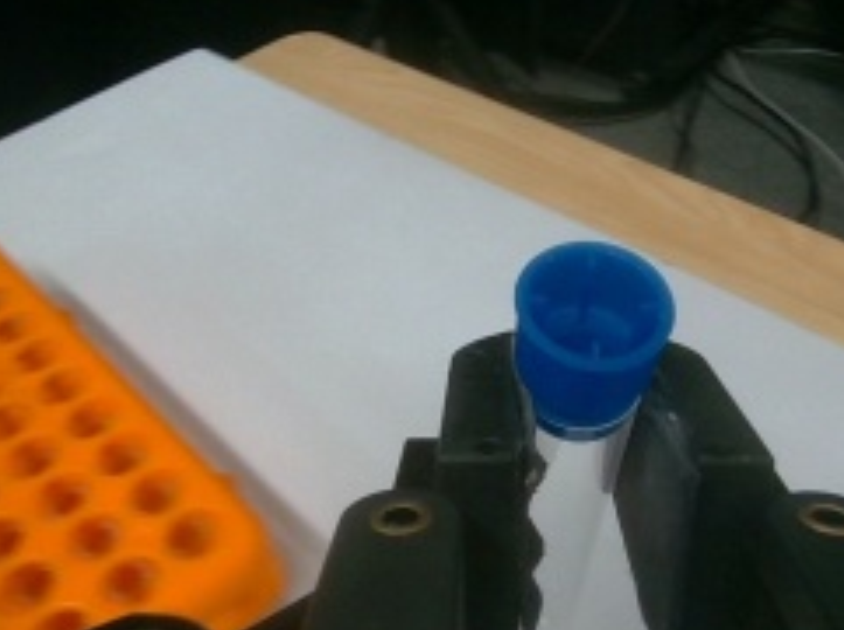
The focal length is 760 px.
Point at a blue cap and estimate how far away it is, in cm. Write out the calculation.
Pixel: (593, 295)
Edges: (595, 243), (595, 435)
Span in the image = 435 - 243 = 192 px
Actual span: about 2.1 cm
Distance = focal length * actual span / span in the image = 760 * 2.1 / 192 = 8.3 cm
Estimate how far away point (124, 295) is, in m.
0.384
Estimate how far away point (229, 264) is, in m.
0.398
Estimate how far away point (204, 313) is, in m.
0.375
